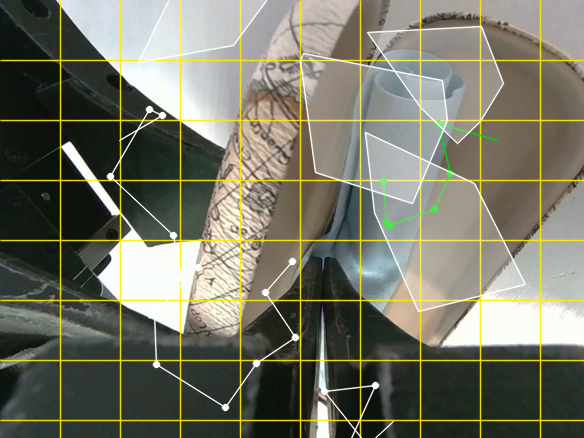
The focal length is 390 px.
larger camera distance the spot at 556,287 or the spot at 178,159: spot at 178,159
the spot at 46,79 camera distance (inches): 6
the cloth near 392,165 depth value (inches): 4
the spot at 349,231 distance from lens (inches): 5
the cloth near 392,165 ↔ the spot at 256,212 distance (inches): 2
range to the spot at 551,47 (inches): 4
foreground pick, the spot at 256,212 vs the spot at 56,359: spot at 56,359
